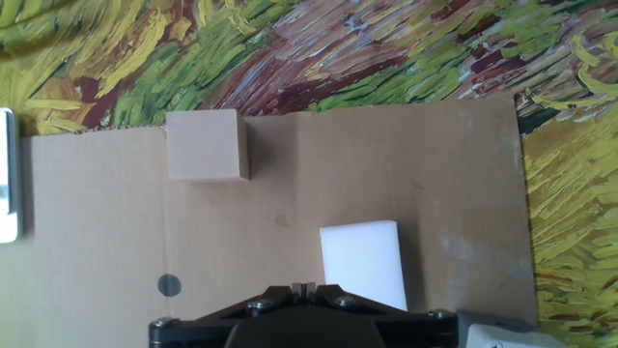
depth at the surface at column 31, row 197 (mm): 424
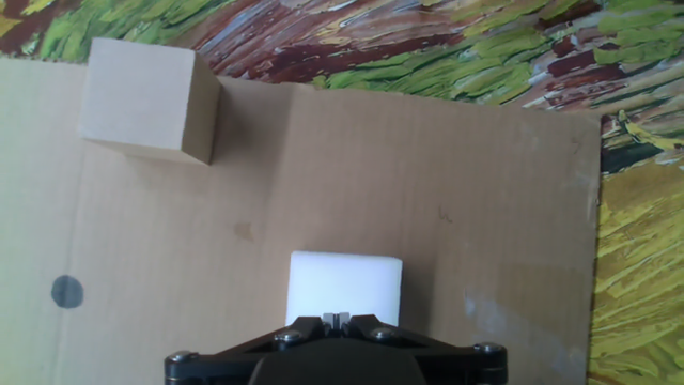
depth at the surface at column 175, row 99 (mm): 271
